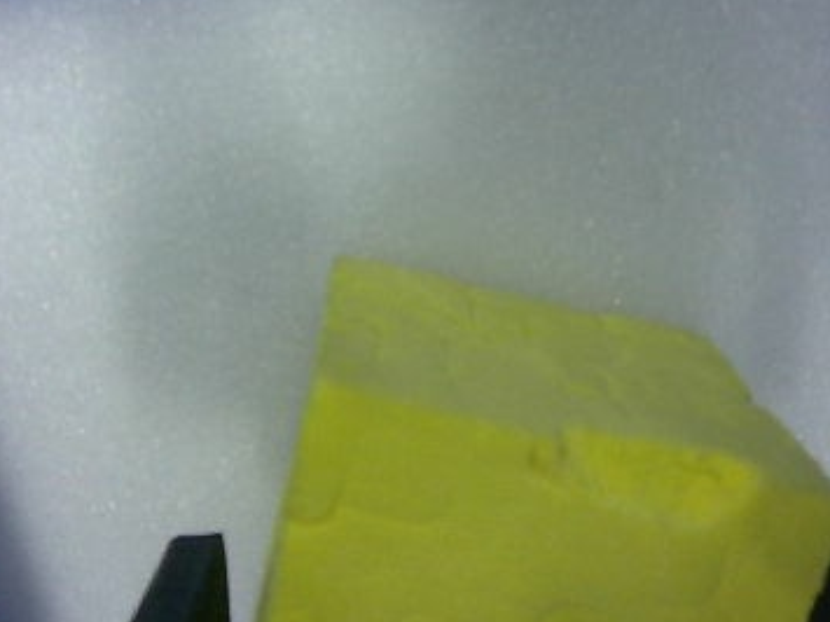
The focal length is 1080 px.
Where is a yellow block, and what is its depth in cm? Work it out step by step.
Position in the image: (538, 531)
Opposite edges: (285, 495), (811, 609)
Size in the image = √((811 − 285)² + (609 − 495)²) = 538 px
Physical size ≈ 6.0 cm
Depth = focal length × physical size / size in the image = 1080 × 6.0 / 538 = 12.0 cm
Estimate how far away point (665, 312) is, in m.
0.178
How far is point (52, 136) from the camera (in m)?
0.171
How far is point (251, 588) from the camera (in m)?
0.184
